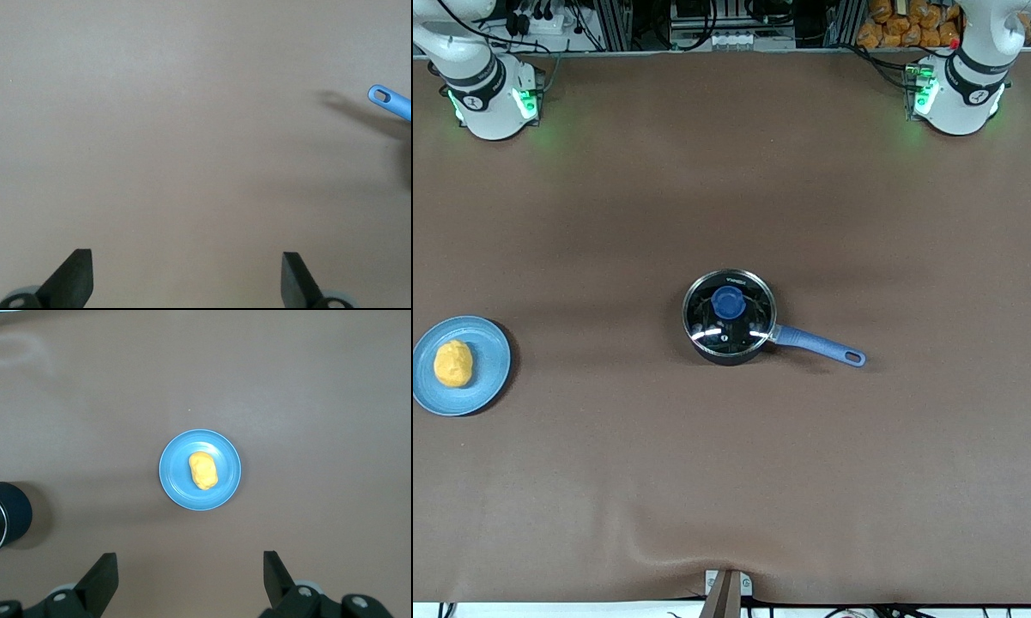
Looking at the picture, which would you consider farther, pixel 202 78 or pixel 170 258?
pixel 170 258

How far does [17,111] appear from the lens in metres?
0.651

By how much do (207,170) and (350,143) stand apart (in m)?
0.285

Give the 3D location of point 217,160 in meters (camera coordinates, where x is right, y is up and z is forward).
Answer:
(0.025, -0.013, 0.645)

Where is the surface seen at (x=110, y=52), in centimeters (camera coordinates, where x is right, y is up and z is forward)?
(-18.6, 19.7, 62.2)

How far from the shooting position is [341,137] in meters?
0.623

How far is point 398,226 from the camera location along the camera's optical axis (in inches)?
25.40

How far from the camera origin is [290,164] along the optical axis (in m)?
0.638

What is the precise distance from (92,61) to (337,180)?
537mm

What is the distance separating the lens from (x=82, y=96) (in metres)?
0.639

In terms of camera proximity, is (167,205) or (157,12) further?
(167,205)

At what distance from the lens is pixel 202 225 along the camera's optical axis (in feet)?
2.194

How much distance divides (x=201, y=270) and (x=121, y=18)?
53.3 cm

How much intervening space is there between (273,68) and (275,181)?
0.725 ft

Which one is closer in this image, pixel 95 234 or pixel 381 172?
pixel 381 172

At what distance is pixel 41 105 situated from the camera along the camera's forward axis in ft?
2.122

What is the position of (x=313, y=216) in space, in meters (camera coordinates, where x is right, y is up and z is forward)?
(0.219, -0.126, 0.652)

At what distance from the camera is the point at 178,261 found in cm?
68.5

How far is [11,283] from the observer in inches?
28.24

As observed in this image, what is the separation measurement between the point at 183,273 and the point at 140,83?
40.6 centimetres

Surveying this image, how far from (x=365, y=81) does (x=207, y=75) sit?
0.986ft
